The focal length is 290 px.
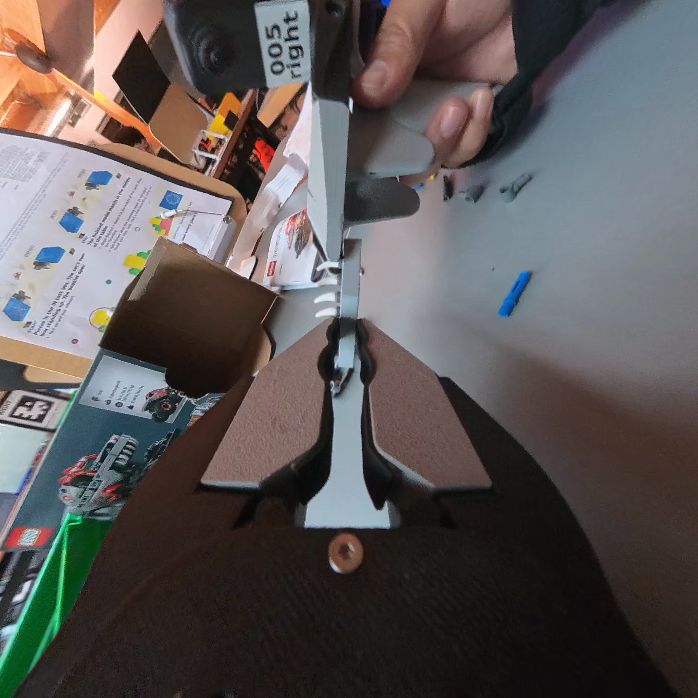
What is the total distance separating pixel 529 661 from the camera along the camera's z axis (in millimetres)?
39

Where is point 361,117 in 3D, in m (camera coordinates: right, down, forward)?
(0.006, -0.110, 0.139)

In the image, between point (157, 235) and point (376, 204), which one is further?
point (157, 235)

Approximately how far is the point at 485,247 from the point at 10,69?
7.570 m

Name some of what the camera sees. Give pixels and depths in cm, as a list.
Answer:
- grey beam (349, 279): 13.3 cm
- booklet (291, 245): 34.3 cm
- blue pin (514, 293): 14.7 cm
- open cardboard box (189, 302): 33.8 cm

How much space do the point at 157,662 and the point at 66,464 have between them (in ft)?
1.150

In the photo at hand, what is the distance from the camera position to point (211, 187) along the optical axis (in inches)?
18.01

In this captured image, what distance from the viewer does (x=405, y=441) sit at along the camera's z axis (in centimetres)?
7.4

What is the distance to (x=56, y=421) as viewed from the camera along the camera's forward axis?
6.027 feet

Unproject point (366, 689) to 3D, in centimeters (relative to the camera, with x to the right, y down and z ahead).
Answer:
(0.2, 4.3, 3.7)

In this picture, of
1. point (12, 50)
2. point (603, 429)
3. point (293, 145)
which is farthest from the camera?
point (12, 50)

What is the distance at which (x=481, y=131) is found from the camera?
162 mm

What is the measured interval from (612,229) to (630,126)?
5.7 cm

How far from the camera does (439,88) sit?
160 mm

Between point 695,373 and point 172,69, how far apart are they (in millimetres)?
5752

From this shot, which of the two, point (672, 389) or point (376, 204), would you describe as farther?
point (376, 204)

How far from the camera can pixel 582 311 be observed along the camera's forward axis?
0.416 ft

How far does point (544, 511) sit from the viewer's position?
60 millimetres
